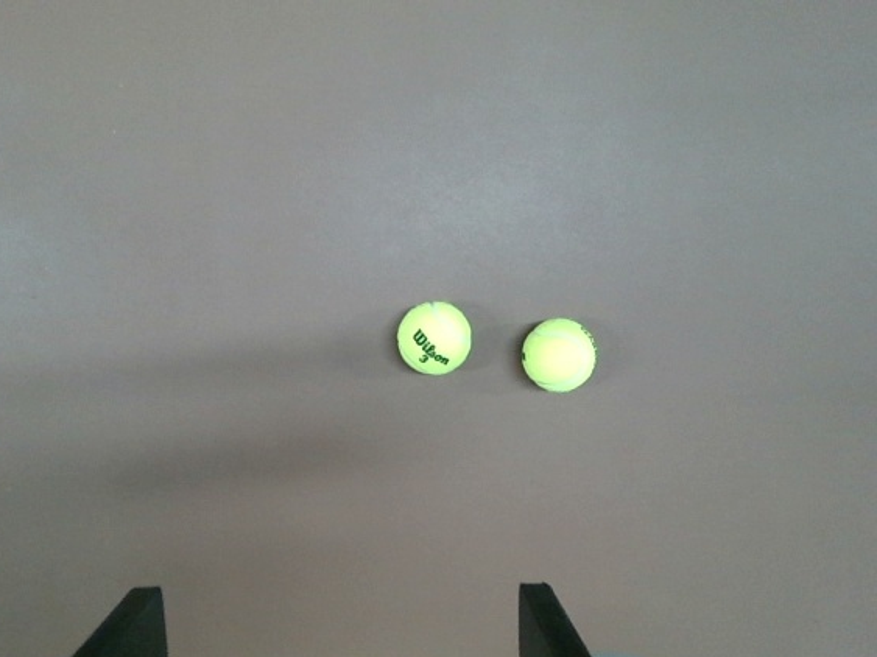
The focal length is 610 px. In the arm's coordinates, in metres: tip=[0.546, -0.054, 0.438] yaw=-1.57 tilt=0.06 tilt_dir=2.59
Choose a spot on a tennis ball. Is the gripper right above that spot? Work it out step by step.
Tennis ball: at (435, 333)
Going straight down, the gripper lands at: (380, 363)
Error right in the image ≈ 0.050 m
Error up in the image ≈ 0.035 m
Image right, in the arm's axes = (cos(yaw), sin(yaw)) = (cos(-1.57), sin(-1.57)) = (0.001, -1.000)
Image up, in the arm's axes = (-sin(yaw), cos(yaw)) = (1.000, 0.001)
Move = error right × image right + error up × image up = 0.050 × (0.001, -1.000) + 0.035 × (1.000, 0.001) = (0.035, -0.050) m
Target = tip + move = (0.546, -0.054) + (0.035, -0.050) = (0.581, -0.104) m
Length of the move = √(0.035² + (-0.050)²) = 0.061 m
Lined up (within 0.02 m)? 0.061 ≥ 0.02, so no
